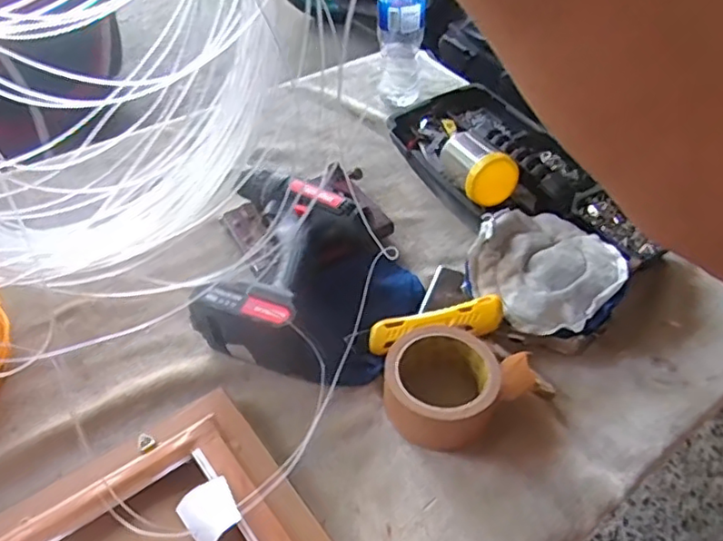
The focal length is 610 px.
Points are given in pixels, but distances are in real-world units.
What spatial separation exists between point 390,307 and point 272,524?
0.238 metres

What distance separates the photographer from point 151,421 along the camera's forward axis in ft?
1.745

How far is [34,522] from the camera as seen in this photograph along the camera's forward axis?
0.451 meters

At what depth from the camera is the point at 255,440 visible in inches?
19.98

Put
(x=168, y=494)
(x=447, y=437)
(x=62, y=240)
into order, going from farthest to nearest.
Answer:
(x=447, y=437), (x=168, y=494), (x=62, y=240)

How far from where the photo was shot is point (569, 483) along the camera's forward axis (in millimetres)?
496

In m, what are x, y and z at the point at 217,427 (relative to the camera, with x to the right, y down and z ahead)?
(-0.121, 0.132, 0.511)

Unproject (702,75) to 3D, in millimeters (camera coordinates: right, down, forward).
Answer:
(98, -56, 175)

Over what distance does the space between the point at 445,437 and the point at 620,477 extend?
0.147 meters

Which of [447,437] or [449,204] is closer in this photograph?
[447,437]

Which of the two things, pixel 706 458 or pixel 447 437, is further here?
pixel 706 458

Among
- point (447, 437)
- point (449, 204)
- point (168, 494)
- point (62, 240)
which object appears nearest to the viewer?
point (62, 240)

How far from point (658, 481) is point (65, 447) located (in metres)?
1.225

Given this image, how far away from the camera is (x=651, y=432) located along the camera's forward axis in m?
0.538

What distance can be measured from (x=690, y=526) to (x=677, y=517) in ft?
0.091

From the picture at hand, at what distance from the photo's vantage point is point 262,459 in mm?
495

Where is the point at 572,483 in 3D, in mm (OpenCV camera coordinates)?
(172, 173, 495)

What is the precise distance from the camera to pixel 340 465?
0.516 meters

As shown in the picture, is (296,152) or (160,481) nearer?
(160,481)

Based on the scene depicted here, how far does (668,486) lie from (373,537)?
3.558 feet

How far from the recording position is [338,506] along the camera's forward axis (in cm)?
48.8

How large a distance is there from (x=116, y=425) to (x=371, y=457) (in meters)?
0.223

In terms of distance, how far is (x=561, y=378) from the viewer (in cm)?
57.4
